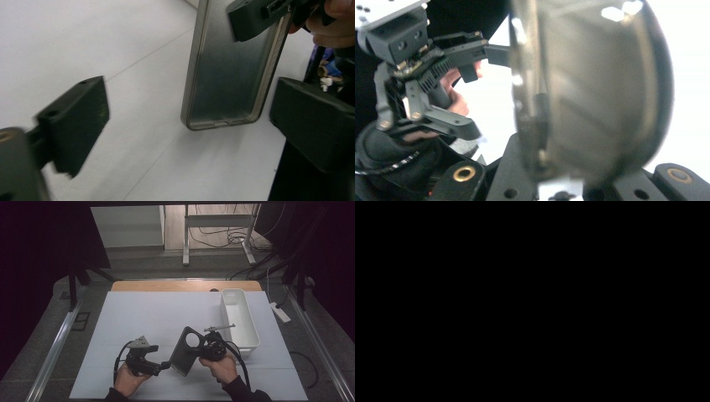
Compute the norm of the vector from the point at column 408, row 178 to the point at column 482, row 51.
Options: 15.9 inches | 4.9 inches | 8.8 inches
8.8 inches
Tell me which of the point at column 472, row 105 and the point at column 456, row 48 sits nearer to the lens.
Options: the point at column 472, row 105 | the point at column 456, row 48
the point at column 456, row 48
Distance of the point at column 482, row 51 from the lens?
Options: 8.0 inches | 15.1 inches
8.0 inches
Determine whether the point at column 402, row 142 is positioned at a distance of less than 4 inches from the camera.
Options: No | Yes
No
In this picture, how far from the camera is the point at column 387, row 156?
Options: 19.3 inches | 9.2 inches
9.2 inches
